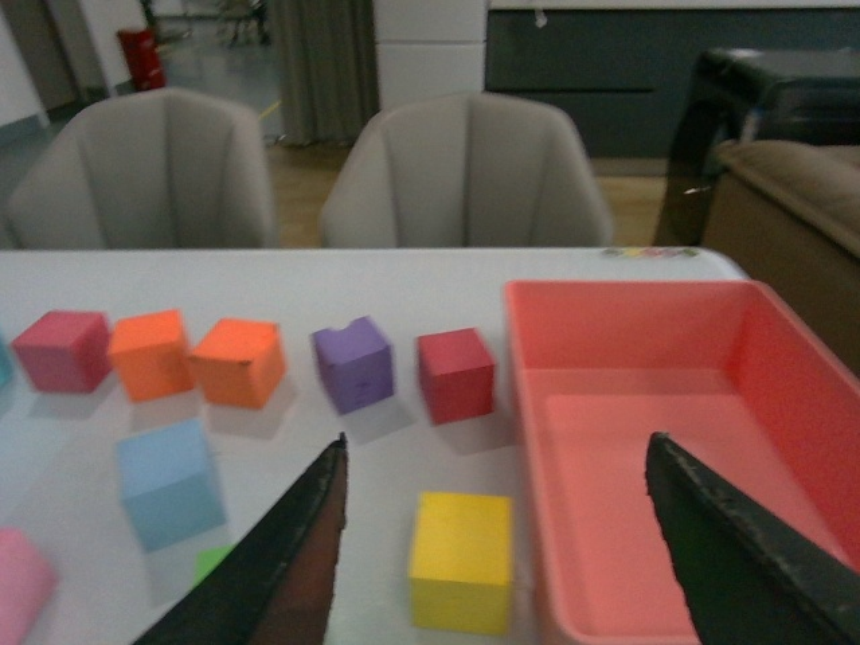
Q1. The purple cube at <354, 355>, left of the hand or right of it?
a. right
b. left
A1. b.

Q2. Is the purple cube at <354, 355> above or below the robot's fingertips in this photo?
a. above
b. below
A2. a.

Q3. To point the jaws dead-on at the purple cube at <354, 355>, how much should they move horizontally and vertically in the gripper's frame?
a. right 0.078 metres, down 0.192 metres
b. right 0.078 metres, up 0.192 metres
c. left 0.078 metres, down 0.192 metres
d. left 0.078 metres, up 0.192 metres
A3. c.

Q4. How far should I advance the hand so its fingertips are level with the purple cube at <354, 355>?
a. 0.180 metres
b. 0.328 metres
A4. b.

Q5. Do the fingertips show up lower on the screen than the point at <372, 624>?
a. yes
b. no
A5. b.

